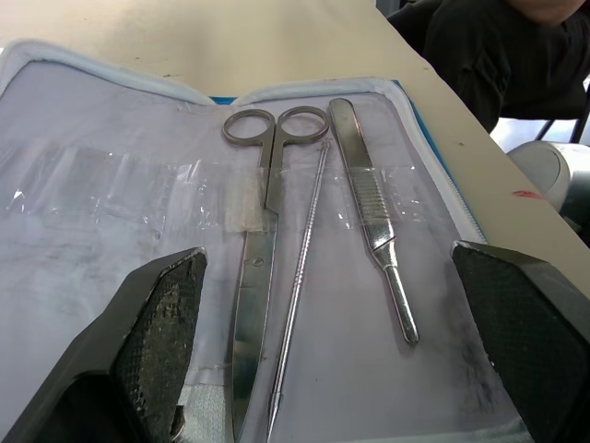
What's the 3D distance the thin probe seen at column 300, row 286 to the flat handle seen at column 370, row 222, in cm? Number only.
3.2
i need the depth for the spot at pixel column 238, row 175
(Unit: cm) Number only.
13.3
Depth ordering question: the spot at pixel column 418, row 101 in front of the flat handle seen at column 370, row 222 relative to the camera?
no
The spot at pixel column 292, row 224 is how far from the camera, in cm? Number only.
11.6
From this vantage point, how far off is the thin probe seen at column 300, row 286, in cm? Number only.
10.1
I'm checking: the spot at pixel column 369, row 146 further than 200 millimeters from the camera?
no
